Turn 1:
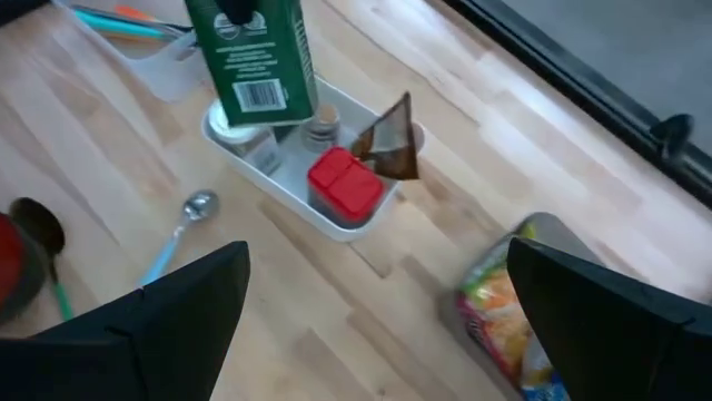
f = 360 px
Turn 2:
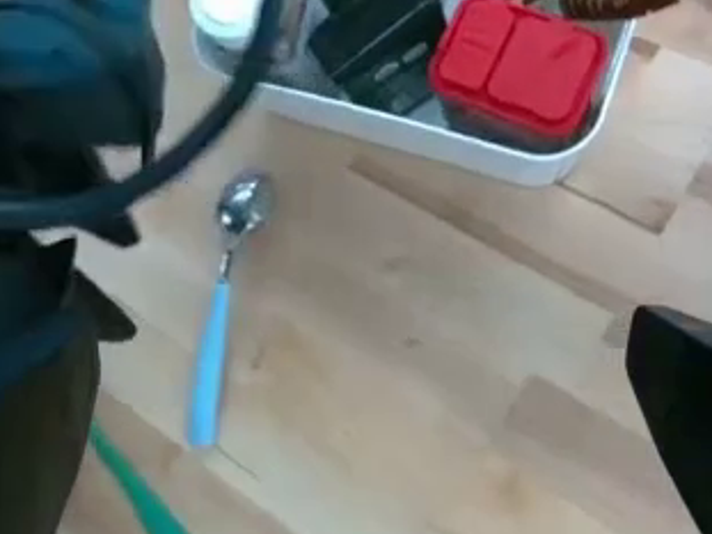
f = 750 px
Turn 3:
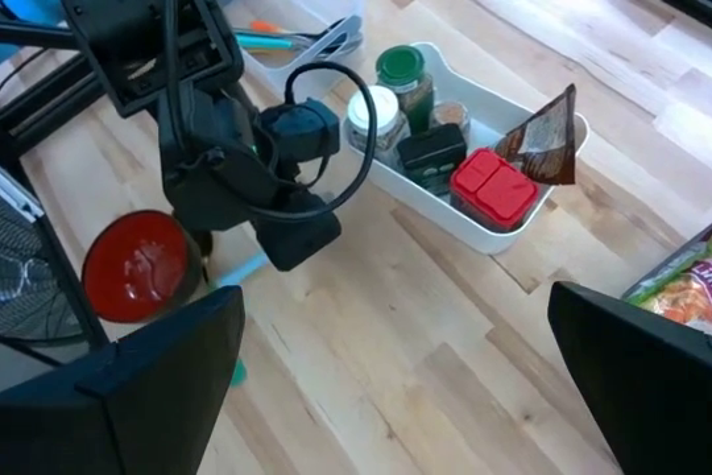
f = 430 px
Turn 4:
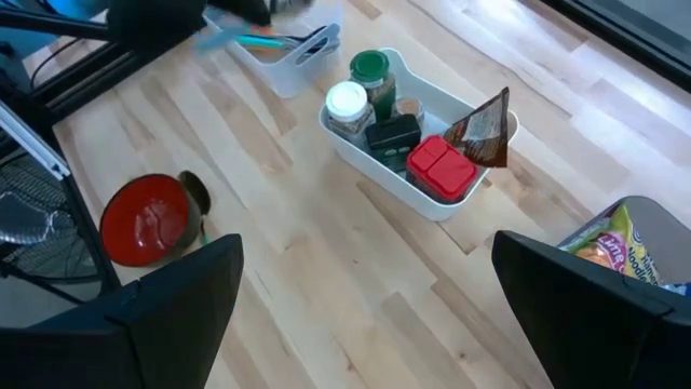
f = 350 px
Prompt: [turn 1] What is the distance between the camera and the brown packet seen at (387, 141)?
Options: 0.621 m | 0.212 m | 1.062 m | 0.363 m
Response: 0.363 m

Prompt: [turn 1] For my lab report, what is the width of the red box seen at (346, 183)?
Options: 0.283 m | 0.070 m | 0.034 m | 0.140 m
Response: 0.070 m

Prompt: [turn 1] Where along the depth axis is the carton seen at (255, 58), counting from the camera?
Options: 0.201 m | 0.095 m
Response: 0.201 m

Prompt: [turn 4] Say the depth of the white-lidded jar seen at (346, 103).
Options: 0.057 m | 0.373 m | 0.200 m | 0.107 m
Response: 0.373 m

